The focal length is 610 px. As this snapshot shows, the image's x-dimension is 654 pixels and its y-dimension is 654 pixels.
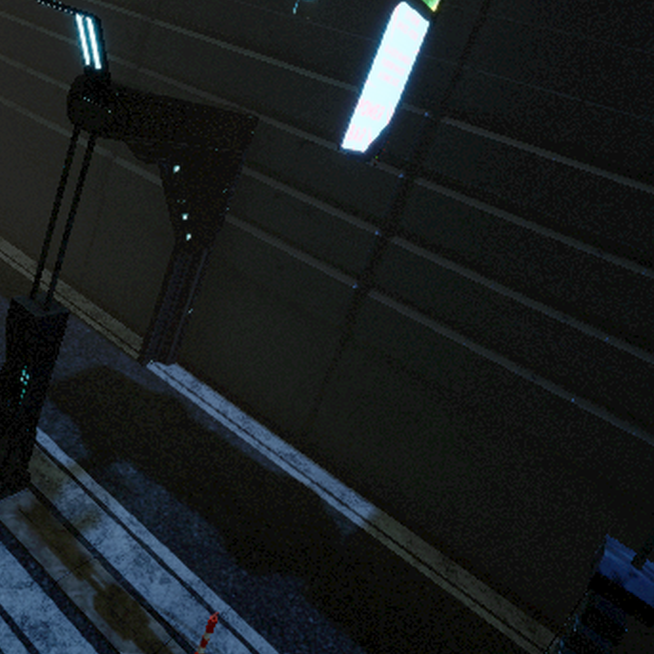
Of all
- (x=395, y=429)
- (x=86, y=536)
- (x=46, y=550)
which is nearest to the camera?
(x=46, y=550)

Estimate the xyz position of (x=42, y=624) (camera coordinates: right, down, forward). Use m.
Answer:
(-2.85, 2.92, 6.17)

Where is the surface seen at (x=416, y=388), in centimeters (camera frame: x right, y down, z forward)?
(130, 87, 992)

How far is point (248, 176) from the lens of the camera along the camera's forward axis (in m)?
10.3

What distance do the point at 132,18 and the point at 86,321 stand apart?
6082 millimetres

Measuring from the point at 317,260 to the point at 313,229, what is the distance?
53 cm

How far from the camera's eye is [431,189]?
29.7 ft

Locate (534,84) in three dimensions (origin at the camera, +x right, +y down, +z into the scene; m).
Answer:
(2.78, -3.32, 8.42)

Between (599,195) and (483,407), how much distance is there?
326 cm

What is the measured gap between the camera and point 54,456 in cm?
817

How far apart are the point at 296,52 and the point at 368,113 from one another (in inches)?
104

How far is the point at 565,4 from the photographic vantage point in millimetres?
8083

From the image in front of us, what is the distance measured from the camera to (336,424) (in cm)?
1064

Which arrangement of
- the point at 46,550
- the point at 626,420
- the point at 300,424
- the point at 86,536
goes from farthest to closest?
the point at 300,424 → the point at 626,420 → the point at 86,536 → the point at 46,550

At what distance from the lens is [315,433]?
10.8m

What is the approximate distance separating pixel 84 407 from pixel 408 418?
5.06 m

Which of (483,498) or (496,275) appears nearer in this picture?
(496,275)

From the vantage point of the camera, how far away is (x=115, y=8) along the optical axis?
433 inches

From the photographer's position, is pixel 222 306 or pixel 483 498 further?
pixel 222 306

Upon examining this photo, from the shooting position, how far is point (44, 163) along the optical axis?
41.9ft

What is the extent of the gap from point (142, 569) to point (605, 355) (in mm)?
6287

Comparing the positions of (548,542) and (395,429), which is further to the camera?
(395,429)

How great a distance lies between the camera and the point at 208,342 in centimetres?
1153
